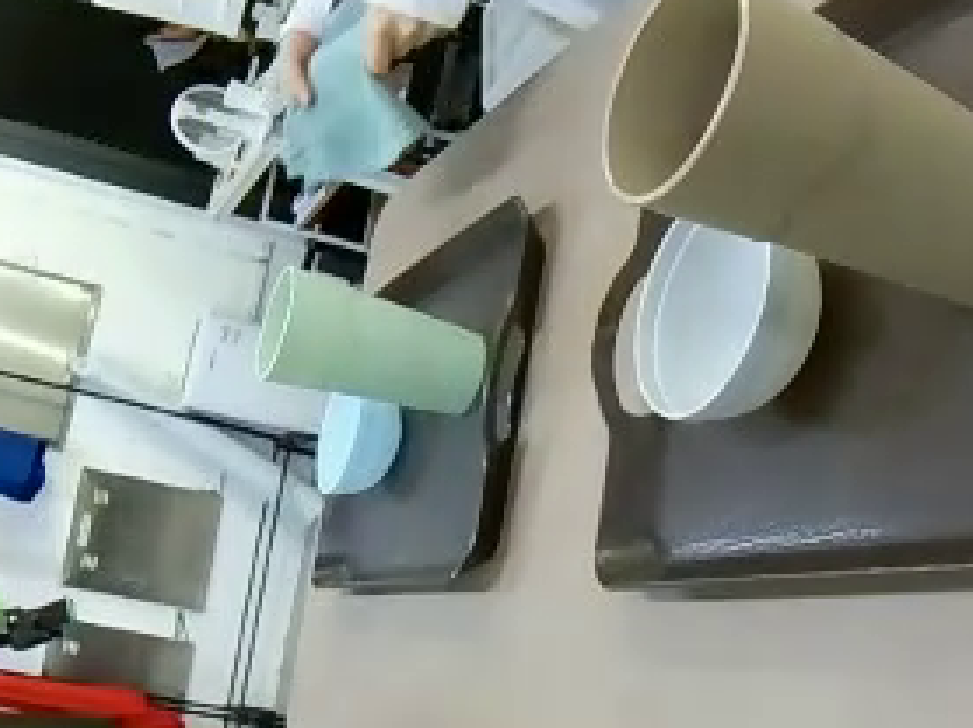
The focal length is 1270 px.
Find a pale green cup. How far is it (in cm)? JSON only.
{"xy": [341, 341], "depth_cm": 88.2}
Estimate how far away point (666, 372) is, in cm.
60.8
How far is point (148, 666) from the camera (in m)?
4.249
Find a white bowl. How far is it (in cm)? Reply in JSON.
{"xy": [761, 323], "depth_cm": 52.5}
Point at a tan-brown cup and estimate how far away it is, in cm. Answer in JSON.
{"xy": [754, 124], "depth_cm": 37.3}
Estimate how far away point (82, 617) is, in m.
4.127
